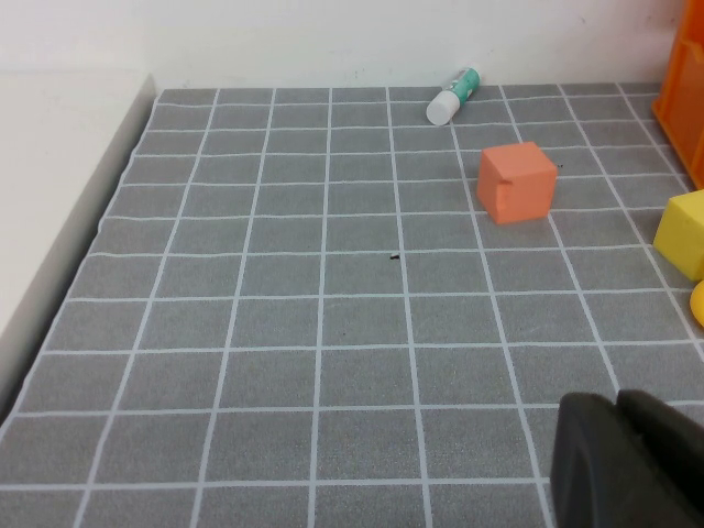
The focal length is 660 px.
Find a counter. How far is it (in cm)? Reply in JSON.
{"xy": [276, 331], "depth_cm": 36.4}
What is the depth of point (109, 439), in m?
0.31
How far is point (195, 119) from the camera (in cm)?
54.9
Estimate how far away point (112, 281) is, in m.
0.40
